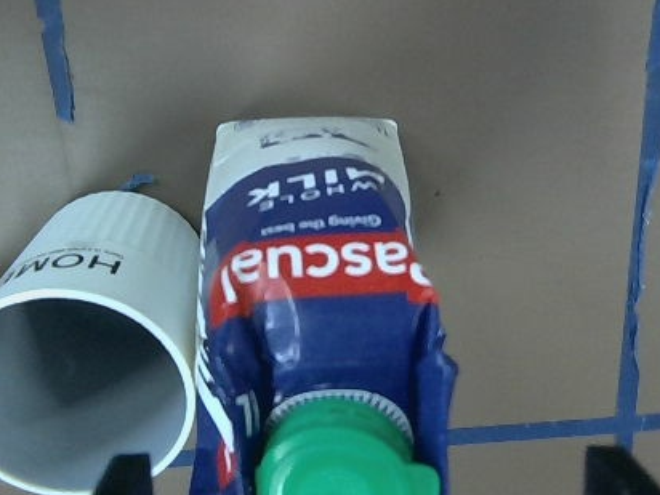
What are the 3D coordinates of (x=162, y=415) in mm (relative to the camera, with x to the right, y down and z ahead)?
(-62, 62, 278)

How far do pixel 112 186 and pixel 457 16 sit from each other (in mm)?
159

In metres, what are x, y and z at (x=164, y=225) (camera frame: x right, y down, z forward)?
(-0.067, -0.009, 0.298)

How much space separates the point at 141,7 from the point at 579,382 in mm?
263

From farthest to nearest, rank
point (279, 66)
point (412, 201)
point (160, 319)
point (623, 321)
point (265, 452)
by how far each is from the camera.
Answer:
point (623, 321) > point (412, 201) > point (279, 66) > point (160, 319) > point (265, 452)

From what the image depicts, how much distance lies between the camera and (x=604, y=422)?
0.377m

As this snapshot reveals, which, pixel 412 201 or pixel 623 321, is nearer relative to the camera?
pixel 412 201

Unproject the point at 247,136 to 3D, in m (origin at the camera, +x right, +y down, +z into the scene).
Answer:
(-0.031, -0.041, 0.274)

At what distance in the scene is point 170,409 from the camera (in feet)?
0.903

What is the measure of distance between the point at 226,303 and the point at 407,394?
0.041 metres

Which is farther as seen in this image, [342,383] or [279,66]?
[279,66]

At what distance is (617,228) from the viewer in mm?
333

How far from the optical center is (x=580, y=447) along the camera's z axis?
382 mm

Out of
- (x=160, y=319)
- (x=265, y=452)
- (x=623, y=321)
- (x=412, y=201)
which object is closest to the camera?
(x=265, y=452)

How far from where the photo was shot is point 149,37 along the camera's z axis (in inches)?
11.35

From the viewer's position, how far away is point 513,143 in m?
0.314

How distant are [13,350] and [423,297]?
194mm

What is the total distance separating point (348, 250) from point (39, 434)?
0.573 ft

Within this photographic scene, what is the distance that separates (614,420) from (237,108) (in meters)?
0.239

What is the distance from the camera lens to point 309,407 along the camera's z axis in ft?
0.471

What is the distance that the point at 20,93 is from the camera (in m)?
0.295

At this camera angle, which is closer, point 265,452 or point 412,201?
point 265,452

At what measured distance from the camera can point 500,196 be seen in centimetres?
32.4
